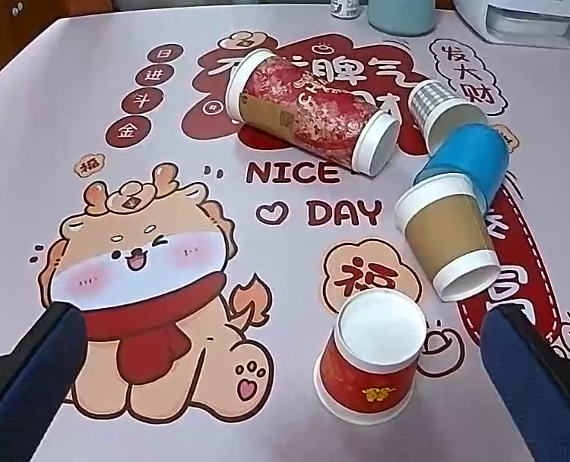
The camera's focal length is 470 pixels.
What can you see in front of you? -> Several paper cups and a long red patterned cup-like item sit on a table covered with a cartoon-printed cloth, with your two gripper fingers at the lower edges.
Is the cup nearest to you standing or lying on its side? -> Standing, upside down
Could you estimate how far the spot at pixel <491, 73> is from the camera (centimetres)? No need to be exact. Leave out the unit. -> 62
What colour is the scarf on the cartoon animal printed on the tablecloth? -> Red
